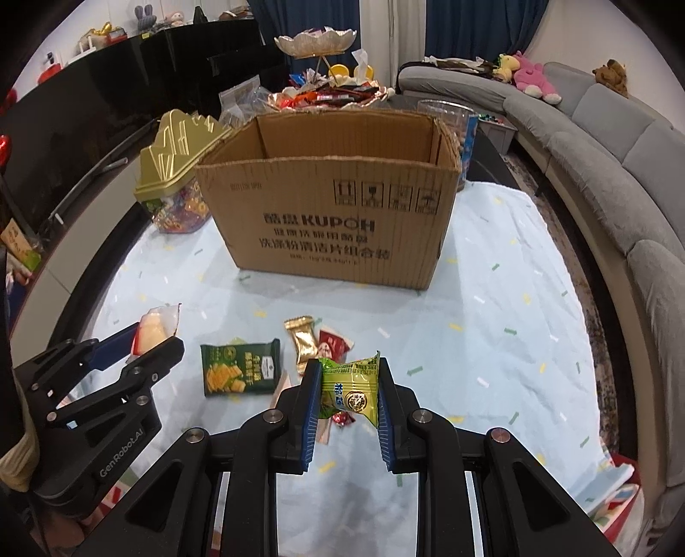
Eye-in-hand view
Tell me how far into the scene pixel 537,300 sits, measured from the camera. In centimeters, please. Number only.
26.6
Guess how far pixel 357,321 is from the lens. In centimeters, please. Number only.
26.9
I need to know: is pixel 249,218 nearer the camera than pixel 165,328 is? (Y/N)
N
Measure how much further back pixel 398,302 is relative to pixel 418,217. In centimeters, please. Number only.
7.8
Along the viewing direction, how far away is pixel 485,308 in centimeters? Number only.
26.6
